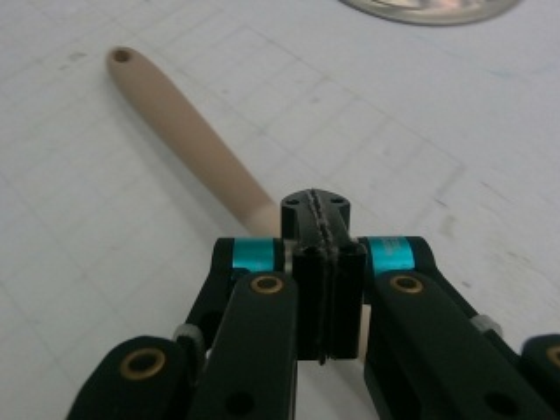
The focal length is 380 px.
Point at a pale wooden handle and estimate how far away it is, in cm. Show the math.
Pixel: (153, 95)
Edges: (179, 156), (210, 128)
Size in pixels = sqrt((210 - 179)^2 + (156 - 128)^2) = 42 px
Actual size: about 1.9 cm
Depth = focal length * actual size / size in pixels = 380 * 1.9 / 42 = 17.2 cm
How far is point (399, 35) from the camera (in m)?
0.21
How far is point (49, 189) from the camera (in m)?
0.16
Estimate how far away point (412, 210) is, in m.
0.15
